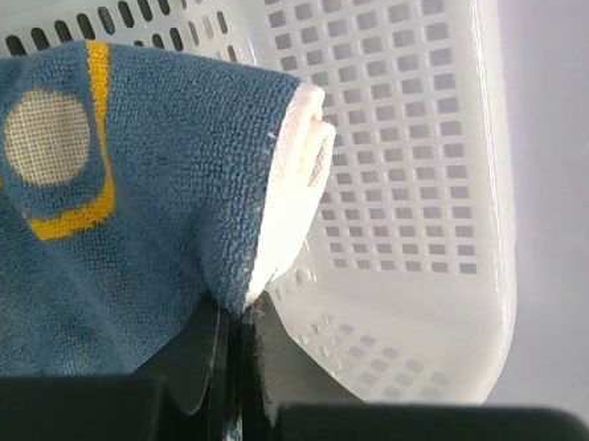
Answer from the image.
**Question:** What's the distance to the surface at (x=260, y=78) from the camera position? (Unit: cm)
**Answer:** 12.1 cm

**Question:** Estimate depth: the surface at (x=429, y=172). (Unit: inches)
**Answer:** 9.7 in

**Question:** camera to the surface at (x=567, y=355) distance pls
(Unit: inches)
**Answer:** 10.7 in

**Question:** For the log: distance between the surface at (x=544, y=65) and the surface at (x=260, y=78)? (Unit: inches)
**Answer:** 5.5 in

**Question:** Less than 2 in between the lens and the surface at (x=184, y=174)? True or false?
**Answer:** False

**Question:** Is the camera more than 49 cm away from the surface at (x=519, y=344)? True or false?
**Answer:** False

